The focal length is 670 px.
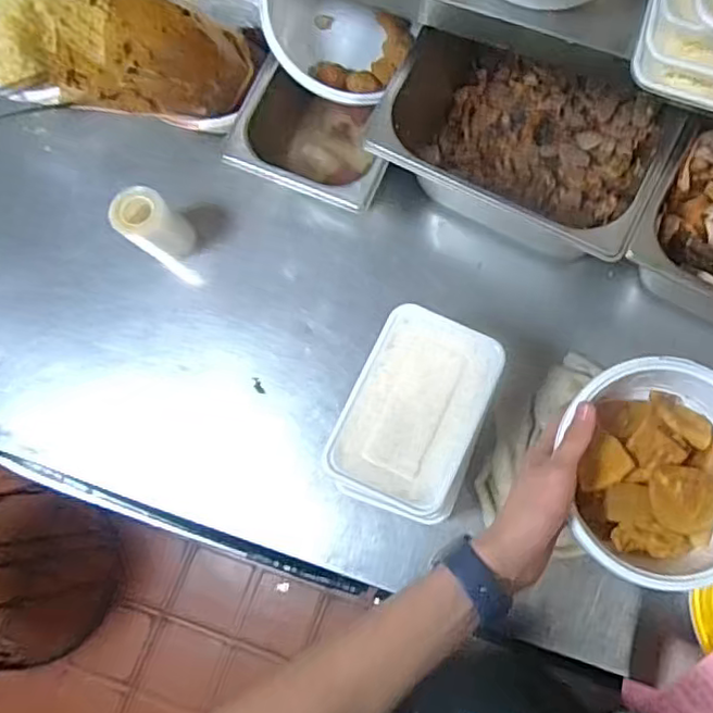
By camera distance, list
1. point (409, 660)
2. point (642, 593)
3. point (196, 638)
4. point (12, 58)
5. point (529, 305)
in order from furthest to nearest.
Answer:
1. point (196, 638)
2. point (12, 58)
3. point (529, 305)
4. point (642, 593)
5. point (409, 660)

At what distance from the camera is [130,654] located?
152.5 centimetres

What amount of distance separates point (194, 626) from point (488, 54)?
4.199ft

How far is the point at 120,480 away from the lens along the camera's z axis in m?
0.753

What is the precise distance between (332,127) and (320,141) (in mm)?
21

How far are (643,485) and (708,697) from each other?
22.4 cm

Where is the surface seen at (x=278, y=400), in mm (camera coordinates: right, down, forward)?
(-72, 42, 738)

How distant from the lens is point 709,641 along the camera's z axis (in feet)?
1.830

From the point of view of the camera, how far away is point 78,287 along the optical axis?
32.00 inches

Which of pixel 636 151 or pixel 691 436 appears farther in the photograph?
pixel 636 151

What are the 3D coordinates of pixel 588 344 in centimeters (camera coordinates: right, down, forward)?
(25.7, -1.5, 69.2)

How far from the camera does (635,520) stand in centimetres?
49.5

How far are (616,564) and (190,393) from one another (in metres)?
0.467

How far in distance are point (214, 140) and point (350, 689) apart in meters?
0.588

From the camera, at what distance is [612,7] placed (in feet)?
1.714

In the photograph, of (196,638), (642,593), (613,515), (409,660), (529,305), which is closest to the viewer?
(409,660)

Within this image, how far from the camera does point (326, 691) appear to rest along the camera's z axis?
427mm

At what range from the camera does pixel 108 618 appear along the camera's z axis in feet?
5.010

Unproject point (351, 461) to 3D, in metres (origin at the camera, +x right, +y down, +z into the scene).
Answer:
(0.003, 0.088, 0.600)

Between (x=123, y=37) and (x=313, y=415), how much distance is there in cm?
39.8

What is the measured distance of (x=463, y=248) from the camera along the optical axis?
73.5cm

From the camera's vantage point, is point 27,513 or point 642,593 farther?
point 27,513

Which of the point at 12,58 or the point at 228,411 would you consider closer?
the point at 228,411
